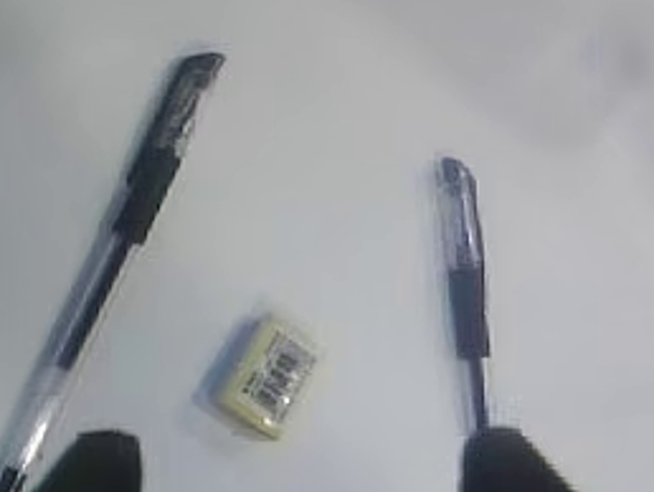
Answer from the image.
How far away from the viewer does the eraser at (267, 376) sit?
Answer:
371 millimeters
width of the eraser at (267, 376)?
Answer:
25 millimeters
